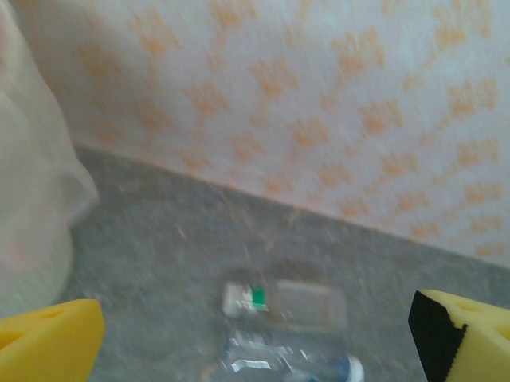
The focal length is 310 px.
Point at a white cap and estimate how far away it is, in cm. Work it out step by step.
Pixel: (236, 294)
Endpoints: (222, 299), (251, 299)
Size in the image = 251 − 222 = 29 px
Real size ≈ 3.7 cm
Depth = focal length × real size / size in the image = 310 × 3.7 / 29 = 39.6 cm
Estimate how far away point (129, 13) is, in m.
0.332
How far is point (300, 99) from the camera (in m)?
0.385
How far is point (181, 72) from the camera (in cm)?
38.1
